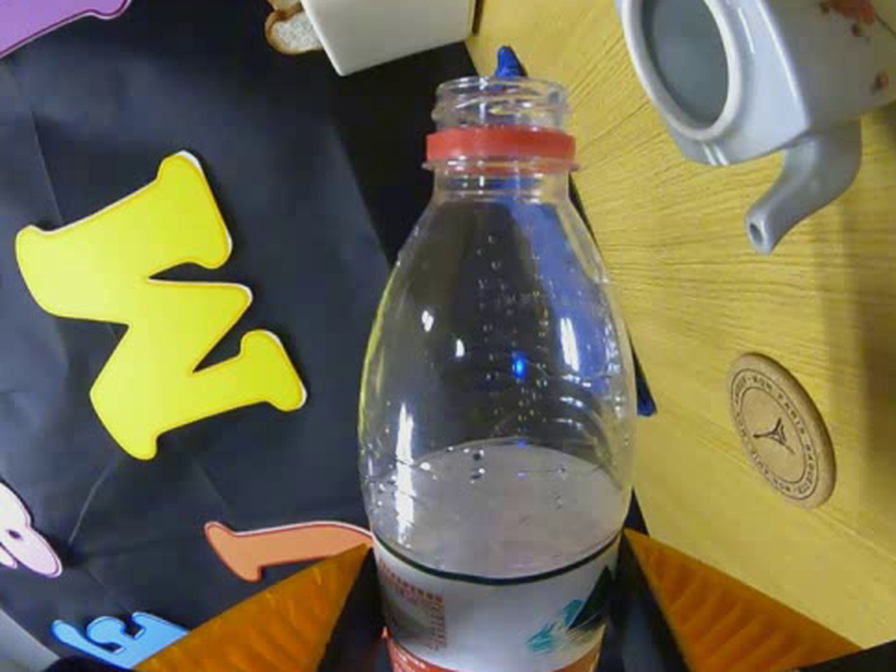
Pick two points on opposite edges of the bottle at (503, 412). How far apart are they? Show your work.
True size ≈ 5.3 cm
Edge pixels: (360, 412), (634, 412)
Apparent size = 634 - 360 = 274 px
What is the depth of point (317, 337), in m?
0.62
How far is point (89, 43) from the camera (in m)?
0.54
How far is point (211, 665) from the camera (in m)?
0.08
